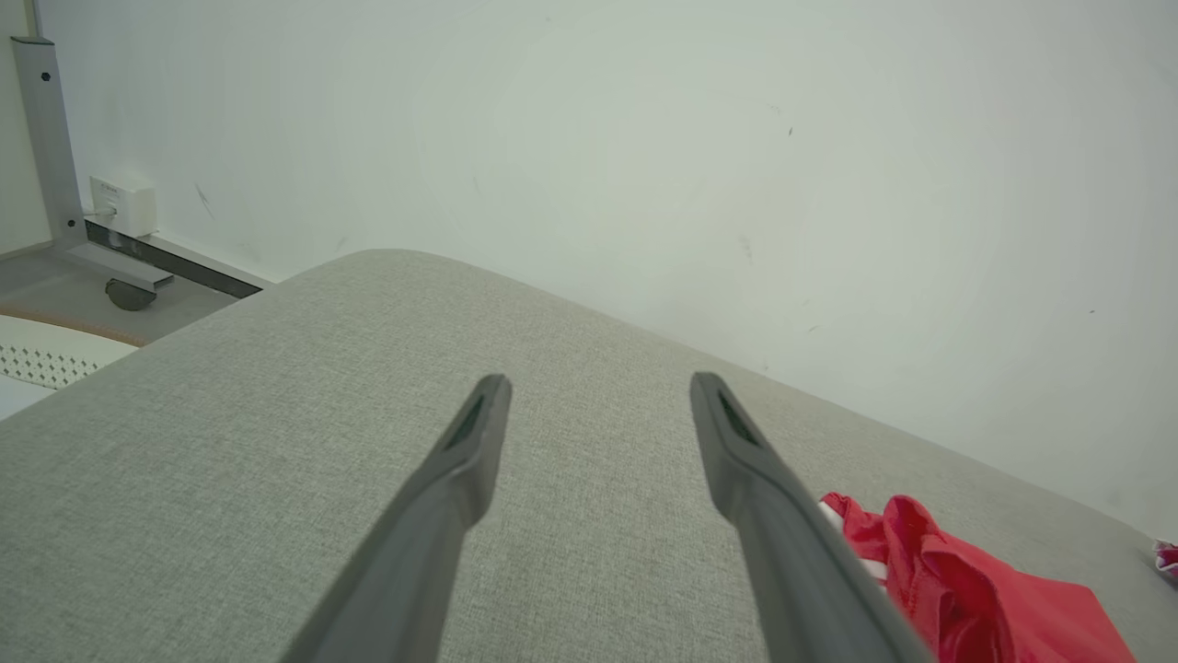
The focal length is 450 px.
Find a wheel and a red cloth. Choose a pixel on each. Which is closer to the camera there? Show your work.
Wheel: at (132, 297), depth ≈ 68.3 cm
Red cloth: at (991, 613), depth ≈ 18.4 cm
Comparison: 18.4 < 68.3
Closer: red cloth
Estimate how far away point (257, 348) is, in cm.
26.7
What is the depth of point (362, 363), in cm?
27.6
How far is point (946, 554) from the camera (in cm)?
19.4
